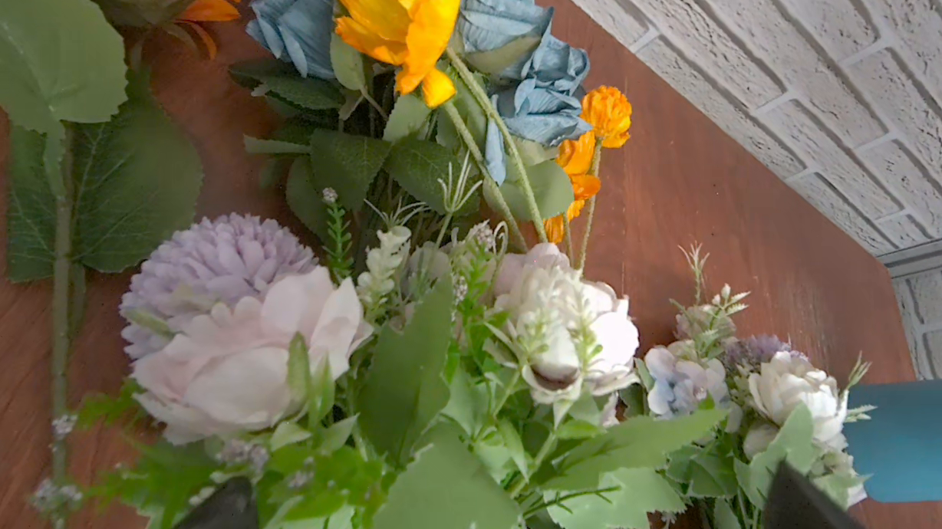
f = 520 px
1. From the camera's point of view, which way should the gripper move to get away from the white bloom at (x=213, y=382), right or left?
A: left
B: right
B
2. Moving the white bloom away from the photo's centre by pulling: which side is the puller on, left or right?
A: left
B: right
A
